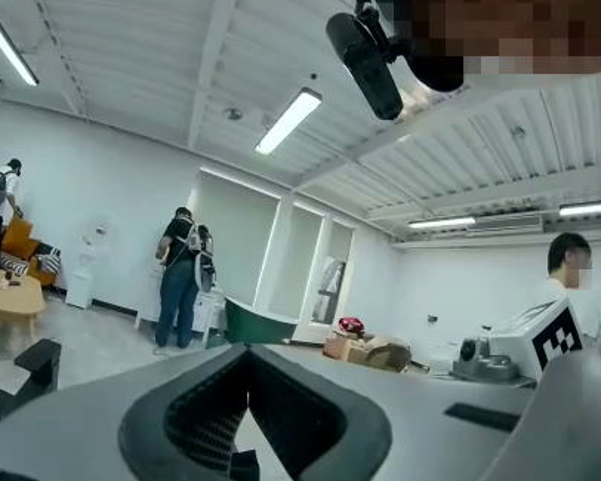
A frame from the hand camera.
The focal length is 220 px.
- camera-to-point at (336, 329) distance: 13 feet
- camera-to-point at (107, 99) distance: 7 feet
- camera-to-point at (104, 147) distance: 8 feet
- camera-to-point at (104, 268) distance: 8 feet
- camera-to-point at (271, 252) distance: 13 feet
